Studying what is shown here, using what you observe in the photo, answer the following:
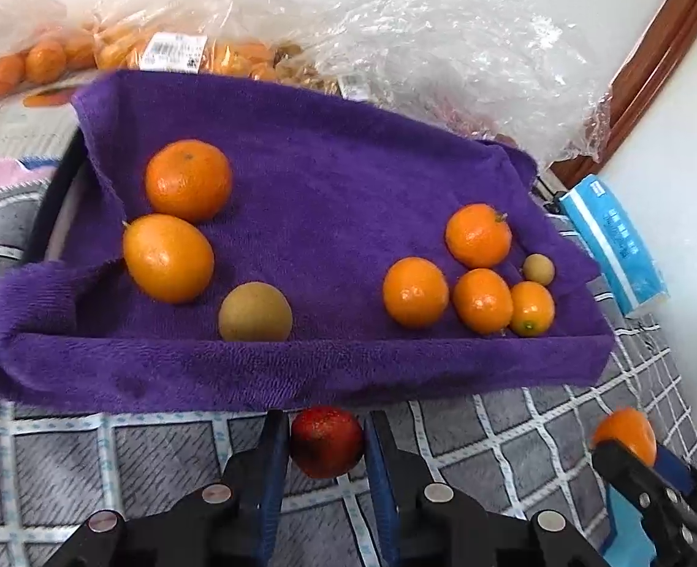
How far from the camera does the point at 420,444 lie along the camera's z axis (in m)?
0.150

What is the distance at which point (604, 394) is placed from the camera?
225mm

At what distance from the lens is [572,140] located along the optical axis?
0.431 metres

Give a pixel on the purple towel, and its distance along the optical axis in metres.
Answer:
(333, 181), 0.235 metres

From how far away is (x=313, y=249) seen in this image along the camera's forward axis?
189mm

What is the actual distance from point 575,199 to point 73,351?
0.454 m

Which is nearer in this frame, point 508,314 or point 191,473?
point 191,473

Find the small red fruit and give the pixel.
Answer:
(327, 442)

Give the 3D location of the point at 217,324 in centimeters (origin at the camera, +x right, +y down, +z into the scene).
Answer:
(-5.1, 1.5, 14.0)

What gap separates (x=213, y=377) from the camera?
0.105 meters

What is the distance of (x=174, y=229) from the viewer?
0.127 metres

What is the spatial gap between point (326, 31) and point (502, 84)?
0.165 meters

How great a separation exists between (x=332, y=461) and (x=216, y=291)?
84 mm

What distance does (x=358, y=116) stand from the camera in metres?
0.265

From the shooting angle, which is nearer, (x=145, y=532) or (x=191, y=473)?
(x=145, y=532)

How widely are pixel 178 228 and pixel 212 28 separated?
0.223 meters

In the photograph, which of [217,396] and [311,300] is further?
[311,300]

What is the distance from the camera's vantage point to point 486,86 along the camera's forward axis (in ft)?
0.992

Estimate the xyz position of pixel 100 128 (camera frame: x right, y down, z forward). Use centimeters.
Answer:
(-11.9, -8.1, 14.5)
